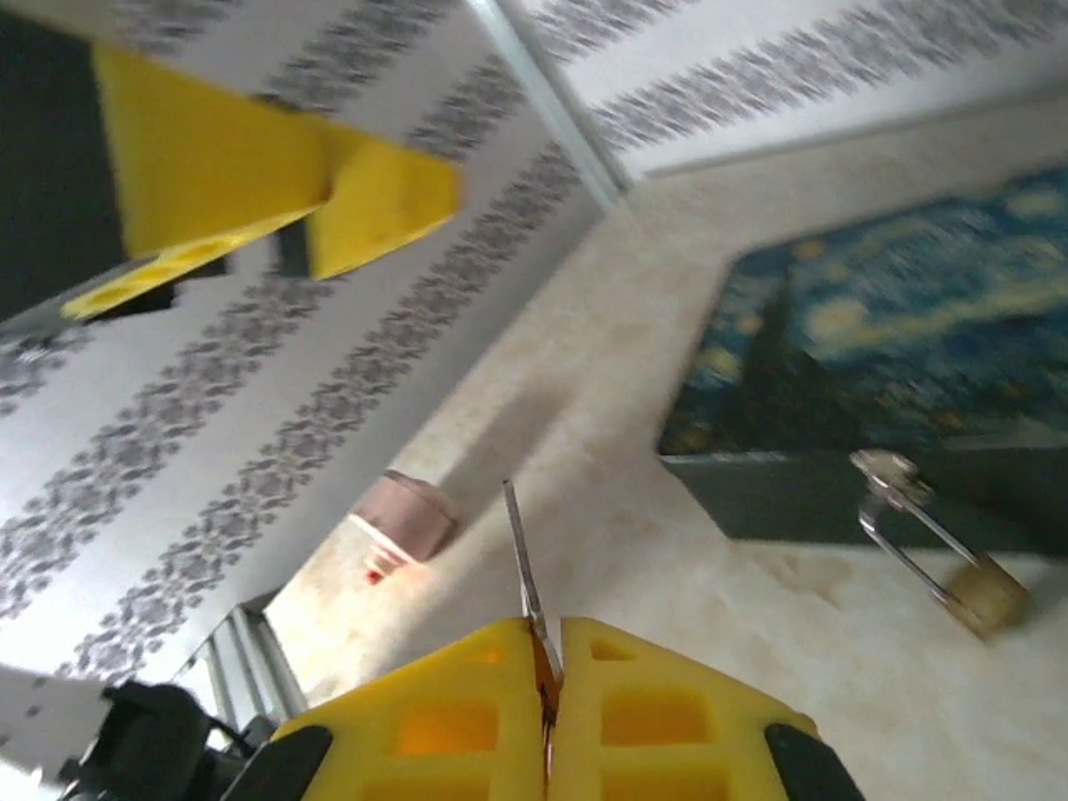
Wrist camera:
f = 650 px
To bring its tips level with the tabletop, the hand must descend 24.9 cm.
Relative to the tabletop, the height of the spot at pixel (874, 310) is 8.6 cm.
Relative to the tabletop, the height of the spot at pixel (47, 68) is 34.8 cm.
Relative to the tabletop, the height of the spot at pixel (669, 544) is 0.0 cm.
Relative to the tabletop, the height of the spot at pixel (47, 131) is 34.2 cm.
